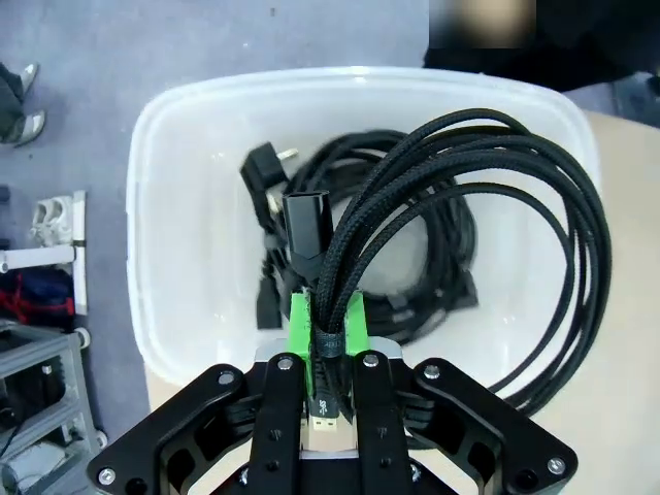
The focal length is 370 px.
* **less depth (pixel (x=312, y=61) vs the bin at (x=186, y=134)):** The bin at (x=186, y=134)
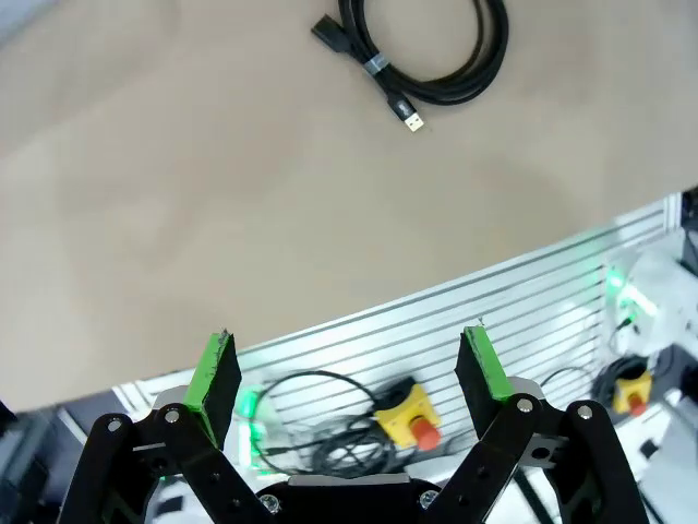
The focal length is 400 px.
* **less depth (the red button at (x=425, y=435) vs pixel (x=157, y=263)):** Pixel (x=157, y=263)
